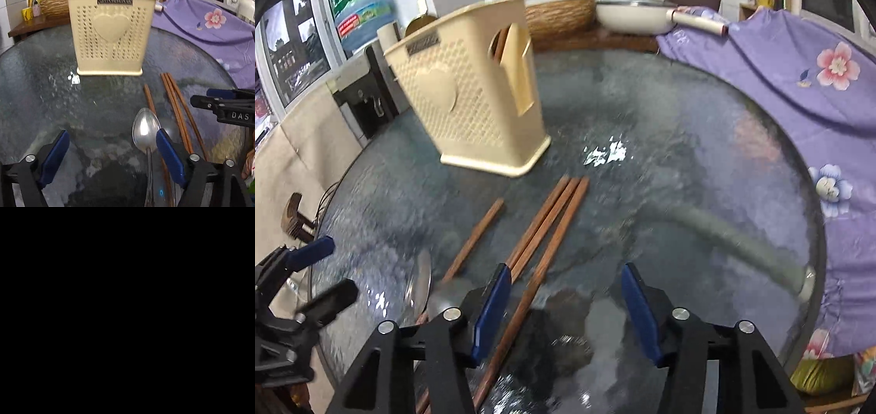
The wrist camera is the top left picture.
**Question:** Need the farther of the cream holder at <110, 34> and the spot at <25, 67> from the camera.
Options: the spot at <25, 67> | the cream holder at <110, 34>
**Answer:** the spot at <25, 67>

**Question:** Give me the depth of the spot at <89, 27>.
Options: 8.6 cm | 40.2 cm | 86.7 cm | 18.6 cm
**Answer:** 18.6 cm

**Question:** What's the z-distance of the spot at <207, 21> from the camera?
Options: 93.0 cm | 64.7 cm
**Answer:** 64.7 cm

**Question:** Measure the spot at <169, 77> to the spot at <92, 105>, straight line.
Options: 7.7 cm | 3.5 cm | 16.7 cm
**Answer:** 16.7 cm

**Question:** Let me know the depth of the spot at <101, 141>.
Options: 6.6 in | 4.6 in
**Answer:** 6.6 in

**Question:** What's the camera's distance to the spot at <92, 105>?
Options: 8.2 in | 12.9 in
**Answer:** 8.2 in

